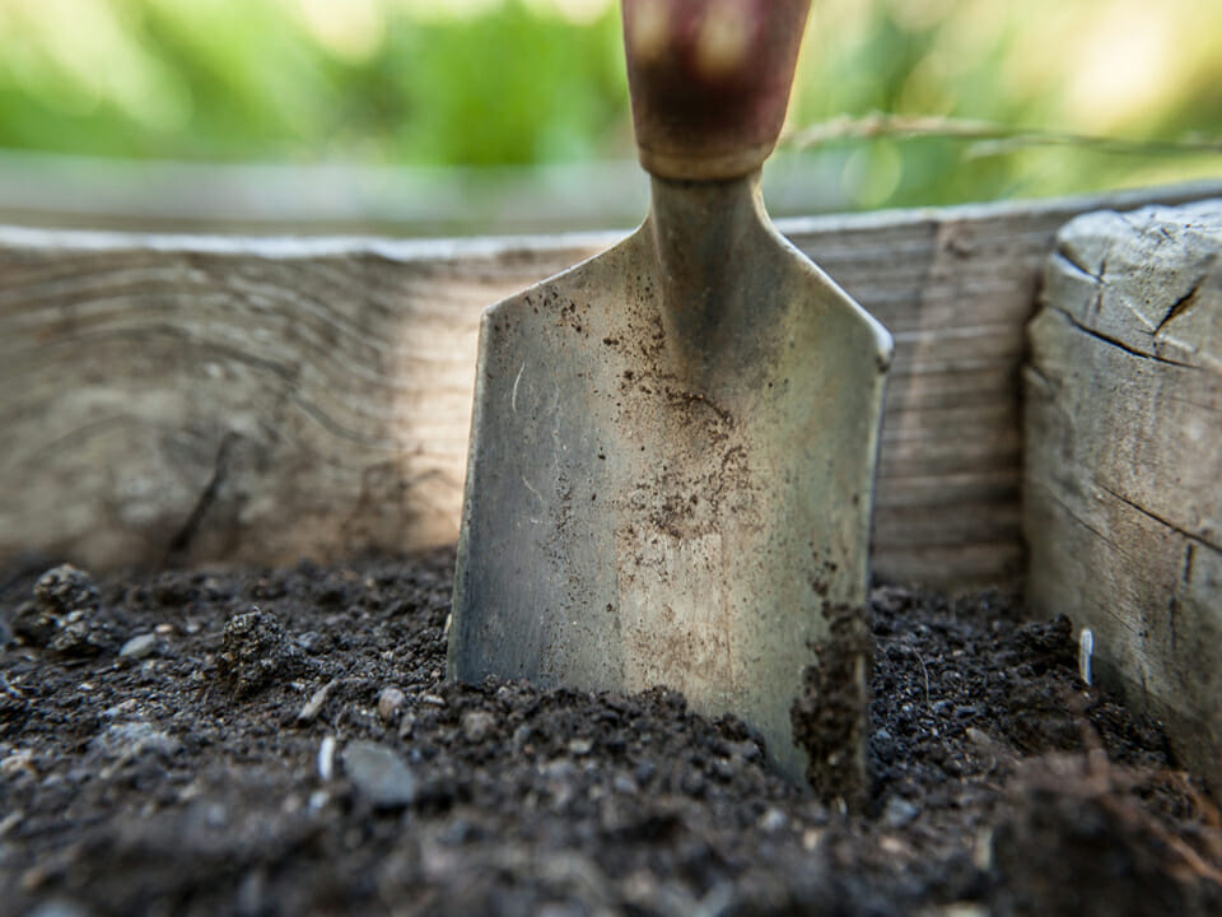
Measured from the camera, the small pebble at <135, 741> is 25.1 cm away.
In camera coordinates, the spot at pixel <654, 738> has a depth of 24.9 cm.
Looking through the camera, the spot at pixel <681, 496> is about 28.1 cm away.
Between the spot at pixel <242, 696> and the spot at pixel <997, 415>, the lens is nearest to the spot at pixel <242, 696>.
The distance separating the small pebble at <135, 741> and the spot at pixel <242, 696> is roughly 2.6 cm.
